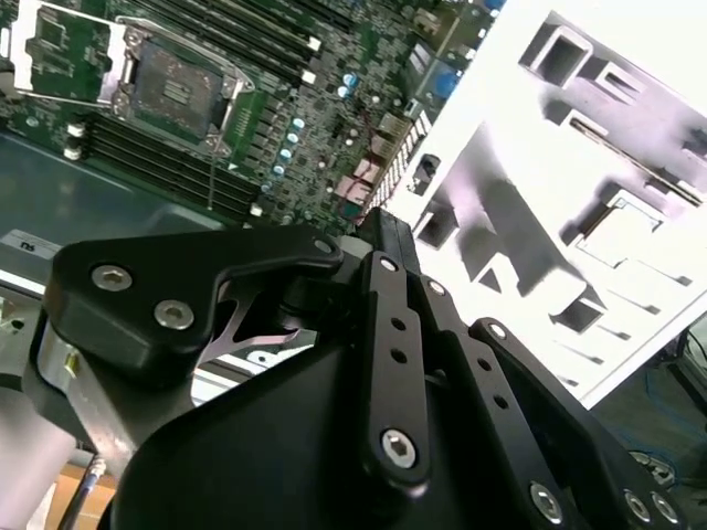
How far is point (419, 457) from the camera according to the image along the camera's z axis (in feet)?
0.213

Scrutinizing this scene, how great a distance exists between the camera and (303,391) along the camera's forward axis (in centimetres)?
7.6

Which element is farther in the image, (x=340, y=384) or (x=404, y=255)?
(x=404, y=255)

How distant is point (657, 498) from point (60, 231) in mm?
413

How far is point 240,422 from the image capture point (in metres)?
0.065

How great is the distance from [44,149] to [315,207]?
226 mm

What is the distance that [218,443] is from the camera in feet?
0.199

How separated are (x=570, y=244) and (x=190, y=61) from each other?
1.124 feet

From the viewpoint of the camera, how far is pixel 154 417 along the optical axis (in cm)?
6.9

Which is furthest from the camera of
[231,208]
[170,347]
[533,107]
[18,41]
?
[231,208]

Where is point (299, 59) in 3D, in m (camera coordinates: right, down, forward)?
(-0.037, -0.144, 0.309)

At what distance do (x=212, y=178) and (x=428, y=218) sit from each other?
179mm

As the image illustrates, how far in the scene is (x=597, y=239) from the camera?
0.377 meters

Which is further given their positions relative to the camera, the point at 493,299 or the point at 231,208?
the point at 493,299

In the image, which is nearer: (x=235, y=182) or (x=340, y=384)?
(x=340, y=384)

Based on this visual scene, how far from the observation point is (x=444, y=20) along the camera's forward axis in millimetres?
226

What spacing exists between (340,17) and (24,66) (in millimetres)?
207

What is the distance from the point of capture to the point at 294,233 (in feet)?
0.383

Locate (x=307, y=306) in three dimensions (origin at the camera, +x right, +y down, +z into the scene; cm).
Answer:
(-1.1, 1.2, 11.3)

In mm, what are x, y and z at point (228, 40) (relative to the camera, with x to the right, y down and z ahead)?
(-87, -156, 306)

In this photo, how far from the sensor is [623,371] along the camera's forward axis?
1.592 ft

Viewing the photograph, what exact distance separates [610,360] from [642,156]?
0.238m

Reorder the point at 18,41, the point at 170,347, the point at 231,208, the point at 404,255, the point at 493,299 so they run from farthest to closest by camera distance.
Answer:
the point at 493,299 > the point at 231,208 > the point at 18,41 > the point at 404,255 > the point at 170,347
